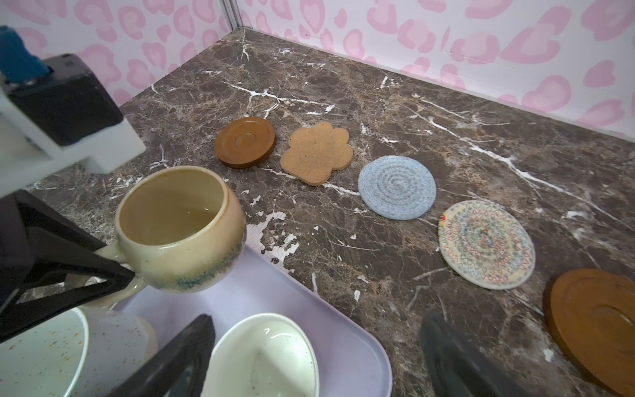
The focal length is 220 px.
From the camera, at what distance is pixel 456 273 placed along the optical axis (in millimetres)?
264

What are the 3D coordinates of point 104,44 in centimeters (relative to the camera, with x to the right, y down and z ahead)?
(-46.9, -32.0, 49.7)

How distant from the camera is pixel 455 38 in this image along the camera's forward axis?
40.5 centimetres

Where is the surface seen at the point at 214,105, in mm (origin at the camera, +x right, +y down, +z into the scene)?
(-215, -183, 474)

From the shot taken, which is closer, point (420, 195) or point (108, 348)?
point (108, 348)

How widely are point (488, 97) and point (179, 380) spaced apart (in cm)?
56.0

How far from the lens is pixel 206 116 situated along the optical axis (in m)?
0.459

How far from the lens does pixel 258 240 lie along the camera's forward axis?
31.0 centimetres

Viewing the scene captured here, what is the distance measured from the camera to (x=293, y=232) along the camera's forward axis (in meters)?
0.312

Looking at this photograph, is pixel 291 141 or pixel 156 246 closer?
pixel 156 246

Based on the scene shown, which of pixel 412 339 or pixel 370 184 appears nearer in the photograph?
pixel 412 339

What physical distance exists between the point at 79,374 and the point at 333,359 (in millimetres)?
208

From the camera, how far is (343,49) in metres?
0.547

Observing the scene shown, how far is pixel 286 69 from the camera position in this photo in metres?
0.517

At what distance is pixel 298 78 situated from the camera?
49.4cm

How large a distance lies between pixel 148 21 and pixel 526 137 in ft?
2.692

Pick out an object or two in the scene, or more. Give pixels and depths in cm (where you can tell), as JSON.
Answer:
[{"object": "tray", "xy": [275, 285], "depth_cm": 27.5}, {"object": "worktop", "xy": [378, 103], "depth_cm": 42.8}, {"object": "yellow mug", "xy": [179, 233]}, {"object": "paw", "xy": [316, 153], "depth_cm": 37.1}, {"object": "beige woven round", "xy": [486, 244], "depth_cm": 27.0}, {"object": "brown disc", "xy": [245, 141], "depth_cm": 39.7}]

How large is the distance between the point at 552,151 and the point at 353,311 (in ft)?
1.225
